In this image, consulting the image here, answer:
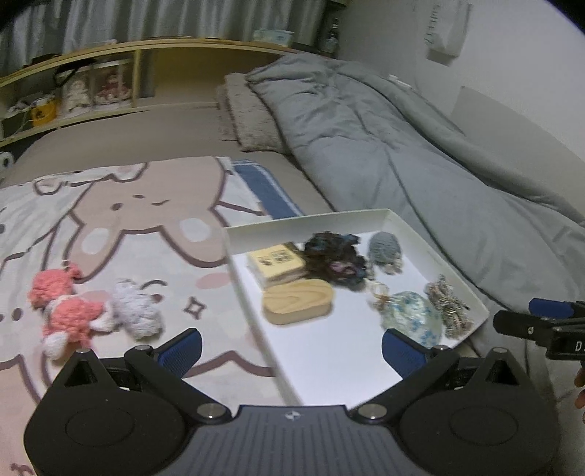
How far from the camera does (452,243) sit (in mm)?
405

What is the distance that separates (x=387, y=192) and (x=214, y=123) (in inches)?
26.70

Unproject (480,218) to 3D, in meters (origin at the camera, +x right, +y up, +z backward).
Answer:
(0.329, 0.088, -0.391)

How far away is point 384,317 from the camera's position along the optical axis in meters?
0.336

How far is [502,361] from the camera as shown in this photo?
7.1 centimetres

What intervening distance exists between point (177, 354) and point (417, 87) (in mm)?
1228

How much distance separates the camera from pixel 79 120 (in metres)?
0.707

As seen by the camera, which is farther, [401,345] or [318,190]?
[318,190]

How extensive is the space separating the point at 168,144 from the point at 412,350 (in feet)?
2.596

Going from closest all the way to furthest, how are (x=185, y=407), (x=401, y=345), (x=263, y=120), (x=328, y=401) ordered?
(x=185, y=407) < (x=401, y=345) < (x=328, y=401) < (x=263, y=120)

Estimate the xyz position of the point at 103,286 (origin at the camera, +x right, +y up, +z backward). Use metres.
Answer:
(-0.250, -0.024, -0.301)

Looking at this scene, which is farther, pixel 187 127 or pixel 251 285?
pixel 187 127

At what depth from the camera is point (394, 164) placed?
1.733 ft

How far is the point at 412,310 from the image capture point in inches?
12.91

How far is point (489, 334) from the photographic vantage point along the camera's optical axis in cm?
32.9

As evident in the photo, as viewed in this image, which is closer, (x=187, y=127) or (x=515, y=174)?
(x=515, y=174)

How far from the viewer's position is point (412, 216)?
1.542 ft

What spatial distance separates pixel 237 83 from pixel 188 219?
66.1 cm

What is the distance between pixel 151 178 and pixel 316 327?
44.4 cm

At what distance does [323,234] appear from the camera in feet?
1.213

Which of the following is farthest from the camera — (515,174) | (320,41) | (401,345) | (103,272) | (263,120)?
(320,41)

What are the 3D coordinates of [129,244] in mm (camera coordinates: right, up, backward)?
(-246, 36, -363)

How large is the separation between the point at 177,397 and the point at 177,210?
0.437 m
